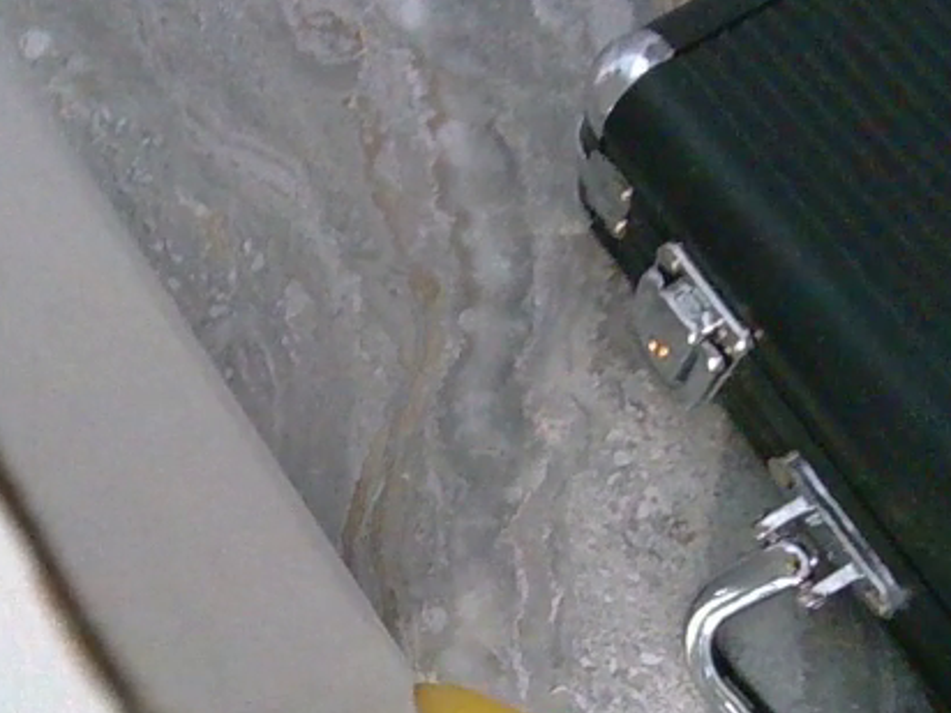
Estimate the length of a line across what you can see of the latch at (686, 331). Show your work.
True size: about 2.7 cm
Edges: (641, 275), (725, 379)
Apparent size = sqrt((725 - 641)^2 + (379 - 275)^2) = 134 px
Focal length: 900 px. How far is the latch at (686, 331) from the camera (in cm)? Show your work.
Distance = focal length * true size / apparent size = 900 * 2.7 / 134 = 18.1 cm
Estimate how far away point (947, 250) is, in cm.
15.3
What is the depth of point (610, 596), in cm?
20.4
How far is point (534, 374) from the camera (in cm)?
22.3
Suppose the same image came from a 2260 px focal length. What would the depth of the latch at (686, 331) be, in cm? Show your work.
Distance = focal length * true size / apparent size = 2260 * 2.7 / 134 = 45.5 cm
